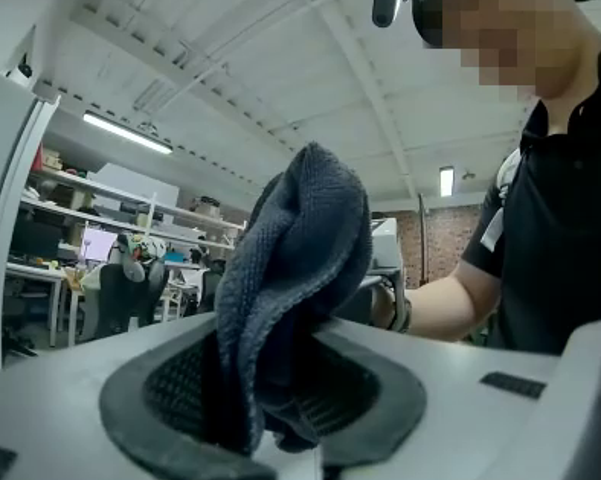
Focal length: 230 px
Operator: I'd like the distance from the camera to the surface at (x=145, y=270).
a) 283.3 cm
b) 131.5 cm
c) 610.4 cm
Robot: b
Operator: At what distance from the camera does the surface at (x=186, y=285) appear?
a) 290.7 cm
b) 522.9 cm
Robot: a
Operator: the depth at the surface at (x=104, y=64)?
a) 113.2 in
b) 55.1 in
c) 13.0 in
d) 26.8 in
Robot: b
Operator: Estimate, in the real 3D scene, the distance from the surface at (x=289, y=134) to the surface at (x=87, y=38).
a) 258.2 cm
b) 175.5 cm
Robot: a
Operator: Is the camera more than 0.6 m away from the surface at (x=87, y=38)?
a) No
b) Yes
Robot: b
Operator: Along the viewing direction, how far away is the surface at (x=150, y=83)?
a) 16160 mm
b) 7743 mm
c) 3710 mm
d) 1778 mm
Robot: d
